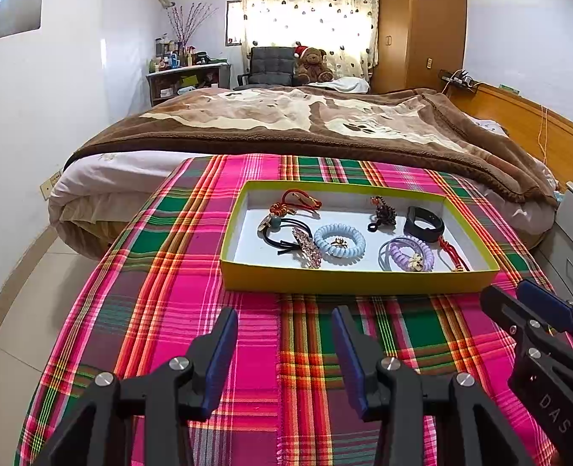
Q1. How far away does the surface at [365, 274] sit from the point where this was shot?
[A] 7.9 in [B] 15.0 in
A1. [A] 7.9 in

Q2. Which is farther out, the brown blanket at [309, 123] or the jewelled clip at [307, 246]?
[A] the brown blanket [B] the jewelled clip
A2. [A] the brown blanket

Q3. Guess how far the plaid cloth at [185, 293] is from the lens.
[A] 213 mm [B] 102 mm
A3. [A] 213 mm

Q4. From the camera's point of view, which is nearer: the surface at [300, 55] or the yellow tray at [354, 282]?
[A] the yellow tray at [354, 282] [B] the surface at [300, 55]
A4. [A] the yellow tray at [354, 282]

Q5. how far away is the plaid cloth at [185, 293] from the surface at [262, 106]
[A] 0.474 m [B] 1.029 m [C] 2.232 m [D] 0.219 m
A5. [B] 1.029 m

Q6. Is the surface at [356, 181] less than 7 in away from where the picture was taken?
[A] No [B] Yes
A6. [A] No

